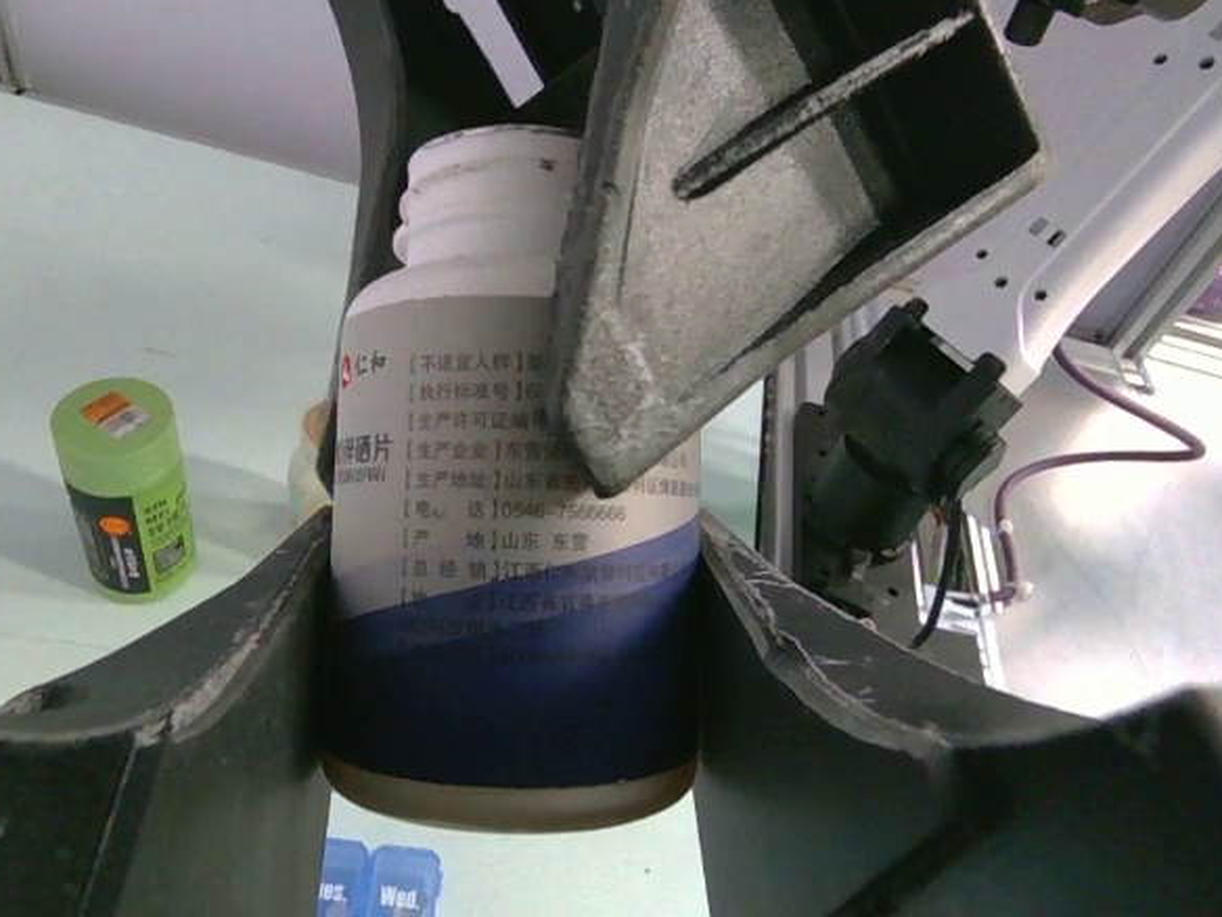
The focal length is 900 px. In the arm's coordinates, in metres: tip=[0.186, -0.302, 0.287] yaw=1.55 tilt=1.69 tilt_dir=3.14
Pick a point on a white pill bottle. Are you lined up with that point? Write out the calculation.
White pill bottle: at (480, 518)
Where the gripper would land if lowered vertically: (524, 530)
Gap right in the picture ≈ -0.009 m
Gap up in the picture ≈ -0.029 m
Picture right, in the arm's axes = (cos(yaw), sin(yaw)) = (cos(1.55), sin(1.55)) = (0.021, 1.000)
Picture up, in the arm's axes = (-sin(yaw), cos(yaw)) = (-1.000, 0.021)
Move = gap right * picture right + gap up * picture up = -0.009 * (0.021, 1.000) + (-0.029) * (-1.000, 0.021) = (0.029, -0.010) m
Target = tip + move = (0.186, -0.302) + (0.029, -0.010) = (0.215, -0.312) m
Distance to move = sqrt(0.029^2 + (-0.010)^2) = 0.031 m
Lined up (within 0.02 m)? 0.031 >= 0.02, so no
